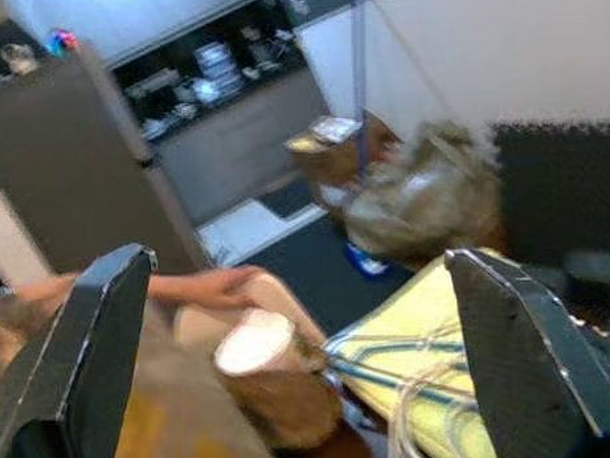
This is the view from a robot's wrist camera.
Along the viewing direction, how far away is point (44,429)?
[A] 0.139 m [B] 0.067 m [C] 0.097 m [D] 0.047 m
B
Does point (32,434) sit beyond the 0.03 m mark from the camera?
[A] No [B] Yes
B
Along the viewing direction, how far away is point (158,418)?
[A] 0.221 m [B] 0.410 m
B
Depth-wise, which is further back, point (3,413) or point (494,404)?
[A] point (3,413) [B] point (494,404)
B
Please report the distance between the lens and point (524,354).
[A] 0.086 m [B] 0.040 m
A
From where this photo was taken, how far away is point (568,379)?
[A] 0.190 m [B] 0.048 m [C] 0.076 m [D] 0.120 m
C
